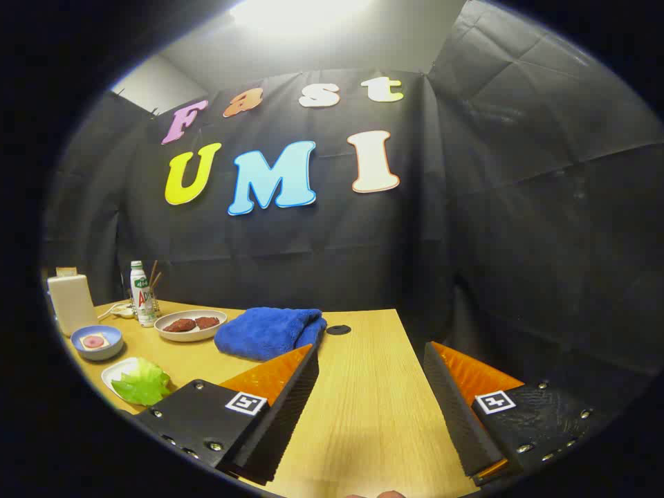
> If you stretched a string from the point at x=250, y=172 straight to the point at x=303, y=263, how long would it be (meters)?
Roughly 0.48 m in a straight line.
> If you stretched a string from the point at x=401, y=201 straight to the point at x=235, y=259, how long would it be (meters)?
Roughly 0.65 m in a straight line.
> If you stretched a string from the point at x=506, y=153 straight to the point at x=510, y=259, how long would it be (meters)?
Roughly 0.35 m in a straight line.
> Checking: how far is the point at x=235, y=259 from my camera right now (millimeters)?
I'd say 787 mm.
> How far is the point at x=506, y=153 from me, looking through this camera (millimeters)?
The camera is 418 mm from the point at x=506, y=153.
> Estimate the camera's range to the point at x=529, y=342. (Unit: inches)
Approximately 14 in.
